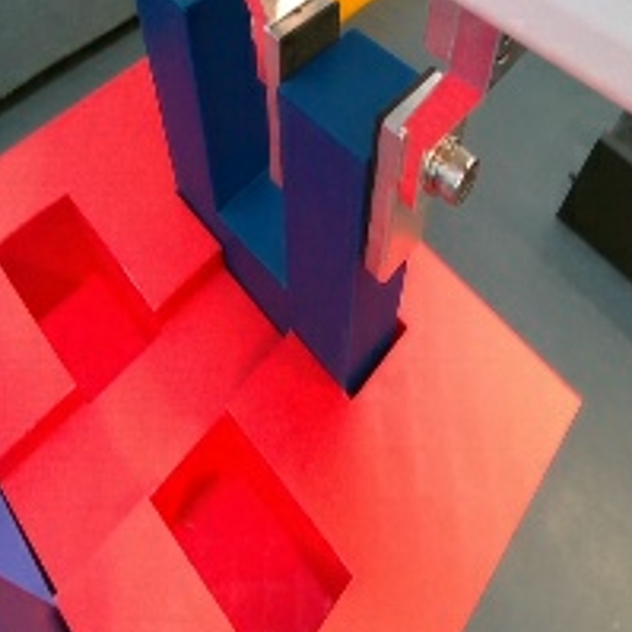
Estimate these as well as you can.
| d(the point at (119,36), the point at (185,84)) (centimetres) | 20.8 |
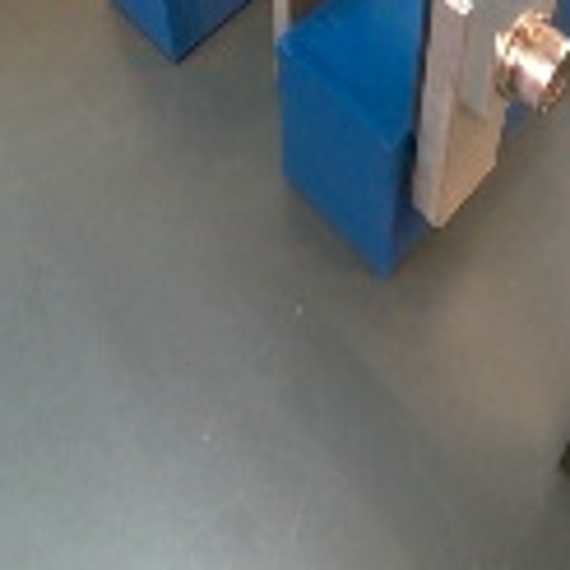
| d(the point at (247,30), the point at (289,386)) (centimetres) | 7.9 |
